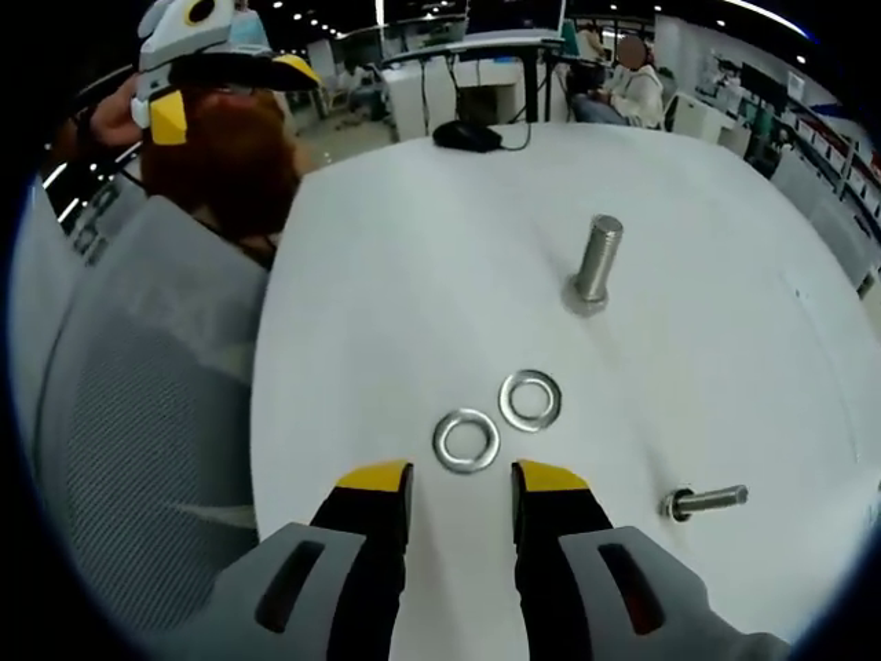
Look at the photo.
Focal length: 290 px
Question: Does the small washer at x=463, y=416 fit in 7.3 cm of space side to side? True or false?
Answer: True

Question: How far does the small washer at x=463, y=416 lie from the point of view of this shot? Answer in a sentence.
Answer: Its depth is about 15.8 cm.

